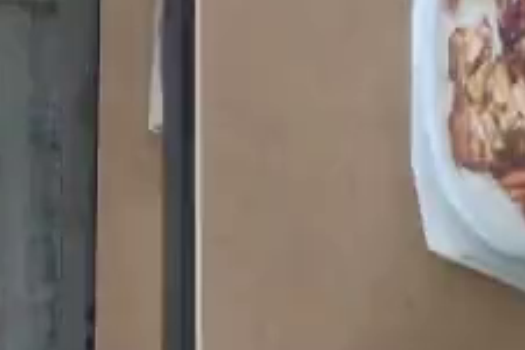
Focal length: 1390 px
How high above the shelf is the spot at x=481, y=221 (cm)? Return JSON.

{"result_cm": 2.4}

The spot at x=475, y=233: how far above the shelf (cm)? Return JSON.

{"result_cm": 1.8}

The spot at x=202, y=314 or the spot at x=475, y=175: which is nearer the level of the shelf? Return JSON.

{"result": "spot at x=202, y=314"}

